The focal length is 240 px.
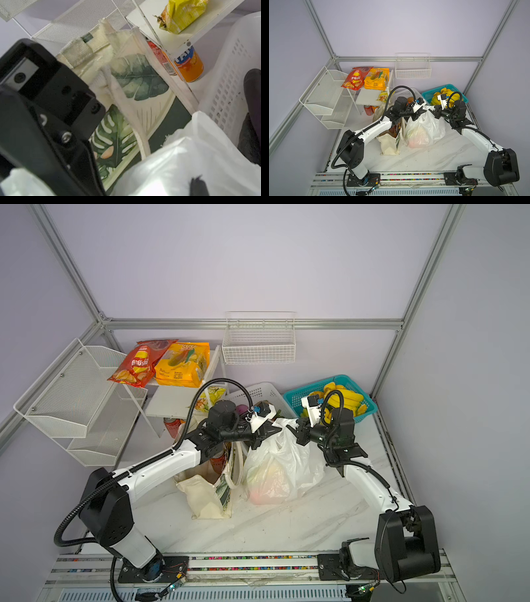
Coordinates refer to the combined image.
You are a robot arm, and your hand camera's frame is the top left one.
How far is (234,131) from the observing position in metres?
0.362

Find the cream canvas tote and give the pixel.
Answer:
(108, 57)

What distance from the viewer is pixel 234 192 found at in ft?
0.308

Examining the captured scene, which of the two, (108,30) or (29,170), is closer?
(29,170)

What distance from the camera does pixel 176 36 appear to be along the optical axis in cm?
39.1

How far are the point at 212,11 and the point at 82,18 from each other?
0.441 m

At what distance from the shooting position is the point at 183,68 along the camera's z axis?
51.6 cm

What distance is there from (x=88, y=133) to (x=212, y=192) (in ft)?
0.344

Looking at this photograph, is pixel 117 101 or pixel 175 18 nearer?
pixel 117 101

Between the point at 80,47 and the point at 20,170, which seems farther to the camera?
the point at 80,47

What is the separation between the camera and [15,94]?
130mm

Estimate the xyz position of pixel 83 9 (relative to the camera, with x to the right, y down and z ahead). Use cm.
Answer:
(-12.9, -24.0, 70.7)

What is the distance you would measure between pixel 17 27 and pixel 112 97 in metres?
0.545

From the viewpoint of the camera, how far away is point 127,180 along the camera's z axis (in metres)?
0.119

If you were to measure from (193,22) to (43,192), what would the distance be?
341 mm

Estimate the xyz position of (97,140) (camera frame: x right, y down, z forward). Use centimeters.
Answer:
(-3.1, 3.9, 27.5)

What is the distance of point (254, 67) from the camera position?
0.410 metres

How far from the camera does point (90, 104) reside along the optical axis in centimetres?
17.5
